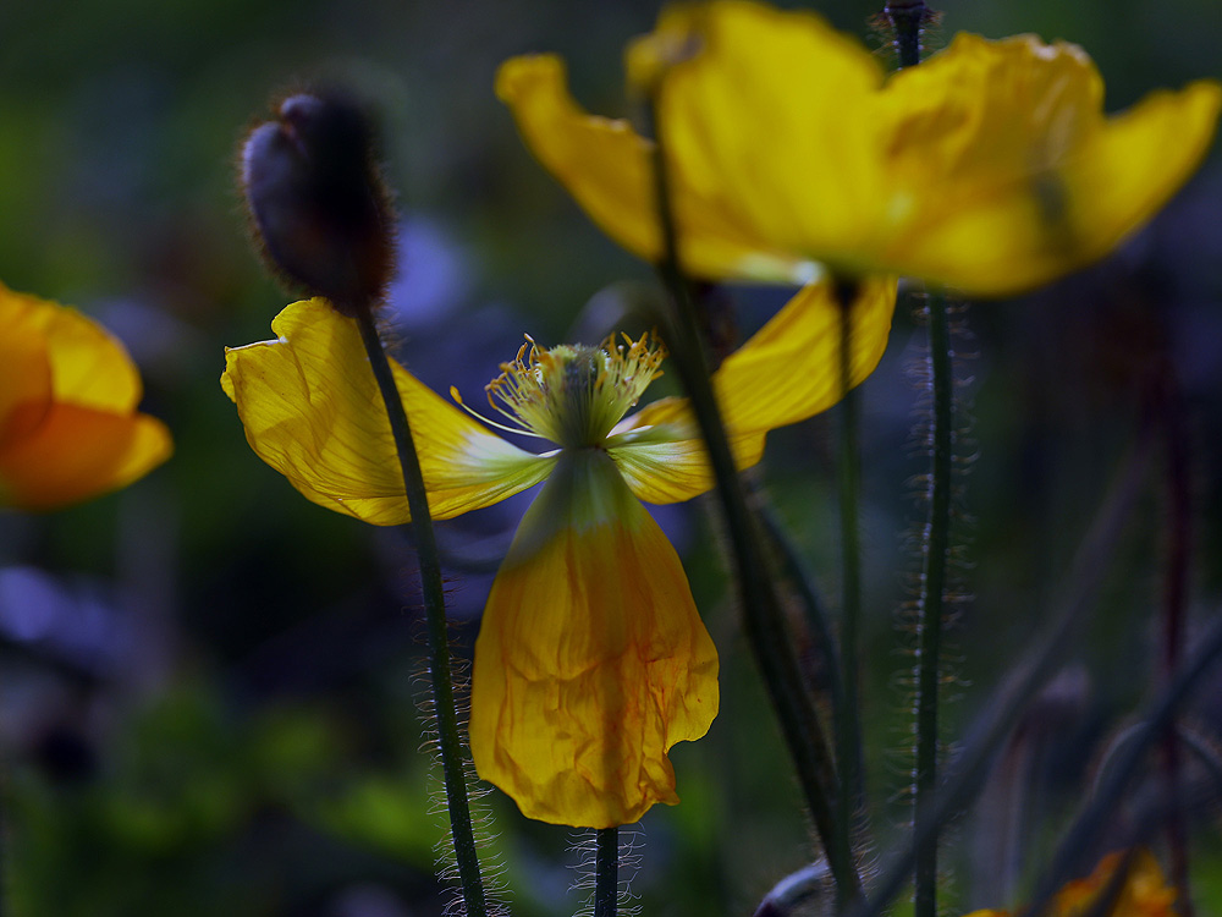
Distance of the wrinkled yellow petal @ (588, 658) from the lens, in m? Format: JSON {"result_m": 0.17}
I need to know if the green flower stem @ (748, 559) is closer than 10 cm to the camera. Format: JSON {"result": false}
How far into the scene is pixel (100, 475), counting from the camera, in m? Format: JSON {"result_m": 0.22}
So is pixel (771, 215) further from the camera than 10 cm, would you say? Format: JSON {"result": true}
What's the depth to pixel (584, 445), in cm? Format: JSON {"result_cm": 19}
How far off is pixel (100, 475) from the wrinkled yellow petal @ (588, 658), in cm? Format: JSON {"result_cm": 8}
